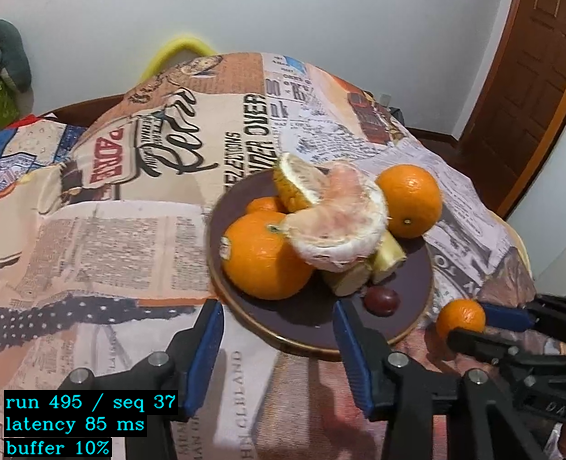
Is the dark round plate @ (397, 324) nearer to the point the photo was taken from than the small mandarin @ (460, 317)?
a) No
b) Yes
a) No
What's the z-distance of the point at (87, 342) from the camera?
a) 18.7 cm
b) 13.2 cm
b) 13.2 cm
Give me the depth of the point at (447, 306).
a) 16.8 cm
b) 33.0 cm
a) 16.8 cm
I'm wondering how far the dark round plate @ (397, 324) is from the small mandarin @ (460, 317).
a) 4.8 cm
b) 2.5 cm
a) 4.8 cm
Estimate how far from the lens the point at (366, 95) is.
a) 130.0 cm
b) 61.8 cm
b) 61.8 cm
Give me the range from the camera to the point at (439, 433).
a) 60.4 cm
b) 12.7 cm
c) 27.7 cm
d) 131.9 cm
b) 12.7 cm
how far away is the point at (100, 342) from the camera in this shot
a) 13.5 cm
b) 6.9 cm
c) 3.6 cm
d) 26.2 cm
a) 13.5 cm
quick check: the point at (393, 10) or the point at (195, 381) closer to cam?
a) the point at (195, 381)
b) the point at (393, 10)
a) the point at (195, 381)
